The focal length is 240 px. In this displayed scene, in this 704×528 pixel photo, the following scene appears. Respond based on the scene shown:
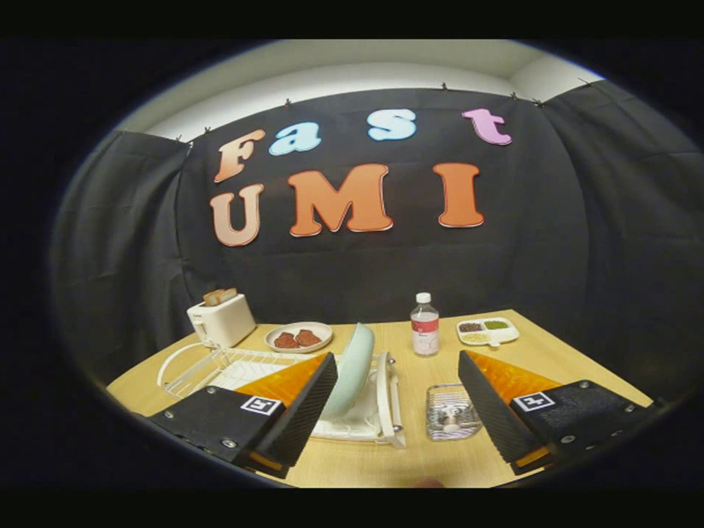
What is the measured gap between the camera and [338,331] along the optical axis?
0.713 m

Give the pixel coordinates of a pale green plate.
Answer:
(351, 370)

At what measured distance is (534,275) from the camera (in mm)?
627

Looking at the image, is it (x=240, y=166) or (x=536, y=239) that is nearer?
(x=536, y=239)

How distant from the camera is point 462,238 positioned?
26.07 inches

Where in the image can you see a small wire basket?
[452, 412]

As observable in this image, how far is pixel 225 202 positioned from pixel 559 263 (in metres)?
1.221

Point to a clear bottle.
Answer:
[424, 325]

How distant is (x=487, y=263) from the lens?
0.657m

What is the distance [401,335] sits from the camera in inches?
24.77

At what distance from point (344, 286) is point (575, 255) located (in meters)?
0.833

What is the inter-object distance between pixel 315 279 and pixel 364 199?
31.8cm

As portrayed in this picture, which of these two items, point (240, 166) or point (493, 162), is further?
point (240, 166)

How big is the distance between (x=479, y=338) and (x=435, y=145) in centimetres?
65.8

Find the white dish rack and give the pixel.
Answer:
(389, 400)

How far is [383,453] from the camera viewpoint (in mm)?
221

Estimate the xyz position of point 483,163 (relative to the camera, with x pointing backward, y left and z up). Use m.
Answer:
(-0.617, -0.401, 0.374)

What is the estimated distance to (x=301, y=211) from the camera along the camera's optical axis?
2.406ft

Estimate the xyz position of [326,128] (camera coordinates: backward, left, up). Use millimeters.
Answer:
(-685, 103, 519)

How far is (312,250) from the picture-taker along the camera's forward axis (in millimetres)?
744

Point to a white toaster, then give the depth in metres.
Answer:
[221, 320], 0.588 metres
